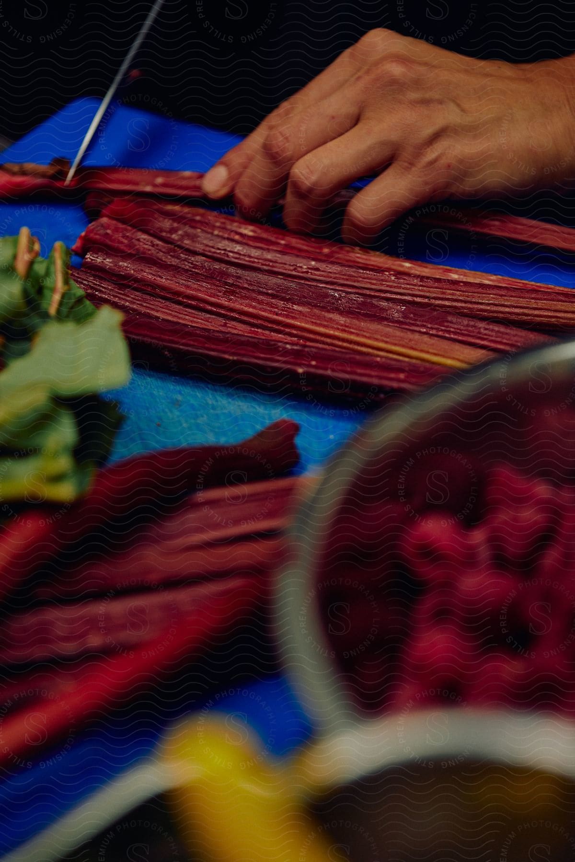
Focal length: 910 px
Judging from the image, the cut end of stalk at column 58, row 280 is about 4 cm long.
